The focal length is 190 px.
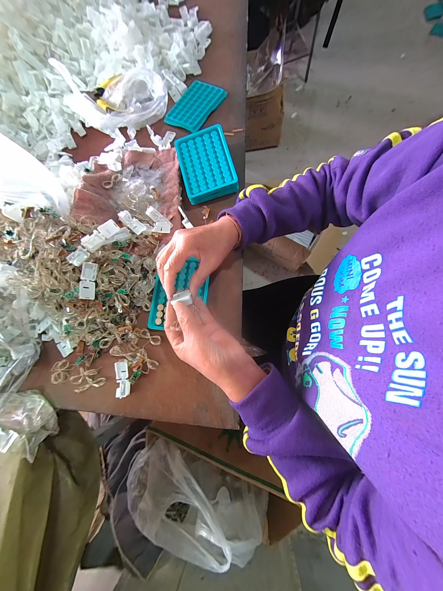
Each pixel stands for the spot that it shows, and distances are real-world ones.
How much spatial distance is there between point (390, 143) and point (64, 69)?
21.32 inches

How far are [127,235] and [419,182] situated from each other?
372 mm

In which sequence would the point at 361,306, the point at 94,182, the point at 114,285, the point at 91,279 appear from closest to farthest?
the point at 361,306 → the point at 91,279 → the point at 114,285 → the point at 94,182

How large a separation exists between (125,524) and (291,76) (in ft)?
7.994

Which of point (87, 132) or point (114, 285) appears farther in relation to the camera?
point (87, 132)

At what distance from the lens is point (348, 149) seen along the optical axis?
120.1 cm

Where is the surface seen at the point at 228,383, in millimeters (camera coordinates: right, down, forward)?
(7, 102, 227)

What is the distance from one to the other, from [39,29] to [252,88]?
3.619 ft

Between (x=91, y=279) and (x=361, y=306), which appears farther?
(x=91, y=279)

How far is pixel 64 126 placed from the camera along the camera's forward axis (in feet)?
1.489

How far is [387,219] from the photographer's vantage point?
204 millimetres

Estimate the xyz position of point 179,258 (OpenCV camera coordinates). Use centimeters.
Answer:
(-5.2, -4.5, 23.4)

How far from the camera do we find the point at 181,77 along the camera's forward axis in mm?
450

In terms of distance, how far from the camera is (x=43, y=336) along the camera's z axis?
355mm

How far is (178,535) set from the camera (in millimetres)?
364

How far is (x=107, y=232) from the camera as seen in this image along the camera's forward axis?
288 millimetres

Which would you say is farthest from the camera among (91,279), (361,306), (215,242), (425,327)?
(91,279)

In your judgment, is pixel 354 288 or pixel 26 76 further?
pixel 26 76

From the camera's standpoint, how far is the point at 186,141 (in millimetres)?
375

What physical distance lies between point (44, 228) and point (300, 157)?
4.579ft

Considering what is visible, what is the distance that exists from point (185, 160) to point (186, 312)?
1.016 feet

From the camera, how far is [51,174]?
297 millimetres

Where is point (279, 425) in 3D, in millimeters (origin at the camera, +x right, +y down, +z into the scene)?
(65, 147, 224)
